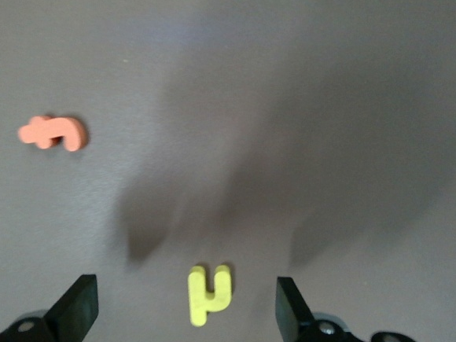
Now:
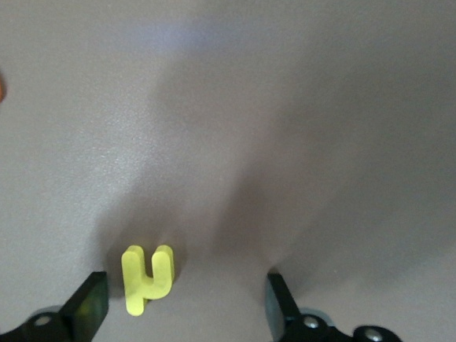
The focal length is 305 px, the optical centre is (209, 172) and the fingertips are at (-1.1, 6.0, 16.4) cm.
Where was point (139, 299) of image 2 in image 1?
[202, 312]
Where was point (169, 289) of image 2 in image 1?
[228, 302]
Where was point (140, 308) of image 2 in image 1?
[203, 320]
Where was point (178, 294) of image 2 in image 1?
[234, 306]
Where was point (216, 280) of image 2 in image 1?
[267, 293]
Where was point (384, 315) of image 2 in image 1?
[400, 320]
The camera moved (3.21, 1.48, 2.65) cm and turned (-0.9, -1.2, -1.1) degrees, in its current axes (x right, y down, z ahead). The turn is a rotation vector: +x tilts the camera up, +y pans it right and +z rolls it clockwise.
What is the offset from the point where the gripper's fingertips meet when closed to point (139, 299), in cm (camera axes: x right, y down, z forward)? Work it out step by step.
In image 1: (202, 312)
Lens distortion: small
Without the rotation = (202, 312) rotated by (0.9, 1.2, 1.1) degrees = (206, 306)
Disparity in x = 206 - 139 = 67 px
Pixels from centre = 206 - 209 = -3 px
Depth = (focal length * move right - pixels from centre * move ahead) / disparity = (305 * 3.21 - (-3) * 2.65) / 67 = (979.05 - (-7.95)) / 67 = 987 / 67 = 14.7 cm
Right of the camera = (x - centre x) * depth / focal length = (139 - 209) * 14.7 / 305 = -3.4 cm
Down from the camera = (y - centre y) * depth / focal length = (299 - 172) * 14.7 / 305 = 6.1 cm
Offset = (right, down, depth) - fingertips = (-3.4, 6.1, 14.7) - (-1.1, 6.0, 16.4) = (-2.3, 0.1, -1.7) cm
Is that point where the fingertips would close? maybe
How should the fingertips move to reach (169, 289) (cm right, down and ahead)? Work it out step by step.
In image 1: (228, 302)
Lens distortion: small
Without the rotation = (228, 302) rotated by (0.9, 1.2, 1.1) degrees = (232, 297)
Disparity in x = 232 - 169 = 63 px
Pixels from centre = 232 - 209 = 23 px
Depth = (focal length * move right - pixels from centre * move ahead) / disparity = (305 * 3.21 - 23 * 2.65) / 63 = (979.05 - 60.95) / 63 = 918.1 / 63 = 14.6 cm
Right of the camera = (x - centre x) * depth / focal length = (169 - 209) * 14.6 / 305 = -1.9 cm
Down from the camera = (y - centre y) * depth / focal length = (289 - 172) * 14.6 / 305 = 5.6 cm
Offset = (right, down, depth) - fingertips = (-1.9, 5.6, 14.6) - (-1.1, 6.0, 16.4) = (-0.8, -0.4, -1.8) cm
Is that point where the fingertips would close? yes
